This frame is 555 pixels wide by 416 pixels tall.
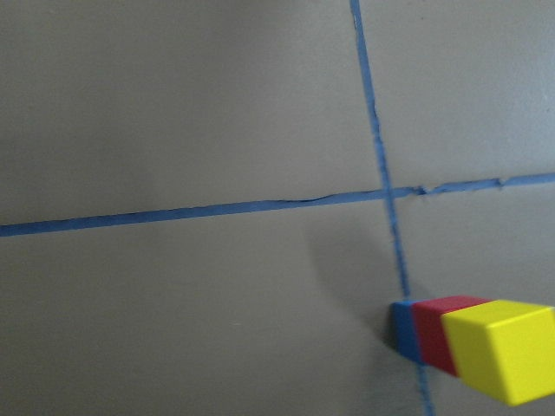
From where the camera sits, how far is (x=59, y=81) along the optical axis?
367 millimetres

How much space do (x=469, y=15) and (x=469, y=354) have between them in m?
0.36

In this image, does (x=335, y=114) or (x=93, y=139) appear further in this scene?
(x=335, y=114)

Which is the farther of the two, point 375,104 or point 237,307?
point 375,104

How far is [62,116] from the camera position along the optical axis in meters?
0.36

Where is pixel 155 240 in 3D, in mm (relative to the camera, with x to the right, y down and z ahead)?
(-110, 27, 362)

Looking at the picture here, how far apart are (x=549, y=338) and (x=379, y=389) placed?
0.565ft

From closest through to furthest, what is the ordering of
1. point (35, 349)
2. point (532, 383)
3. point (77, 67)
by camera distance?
point (532, 383) < point (35, 349) < point (77, 67)

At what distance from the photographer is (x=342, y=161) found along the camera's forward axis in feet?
1.30

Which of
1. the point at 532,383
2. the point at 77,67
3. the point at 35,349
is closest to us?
the point at 532,383

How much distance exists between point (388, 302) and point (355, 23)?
0.28 metres

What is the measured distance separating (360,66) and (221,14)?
147 millimetres

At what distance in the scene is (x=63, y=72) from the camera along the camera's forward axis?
0.37 metres

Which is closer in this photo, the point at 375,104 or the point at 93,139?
the point at 93,139

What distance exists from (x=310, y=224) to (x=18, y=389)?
0.29 metres

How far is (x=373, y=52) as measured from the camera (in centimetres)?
41.5

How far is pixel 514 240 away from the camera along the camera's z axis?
411mm

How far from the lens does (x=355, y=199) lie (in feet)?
1.29

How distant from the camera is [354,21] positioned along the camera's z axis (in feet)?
1.36

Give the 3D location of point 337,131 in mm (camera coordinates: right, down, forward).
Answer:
(59, -78, 399)

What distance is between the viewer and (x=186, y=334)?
0.36 meters

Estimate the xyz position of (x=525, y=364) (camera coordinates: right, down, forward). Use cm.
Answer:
(14.9, 9.3, 24.1)

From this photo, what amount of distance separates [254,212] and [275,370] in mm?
144
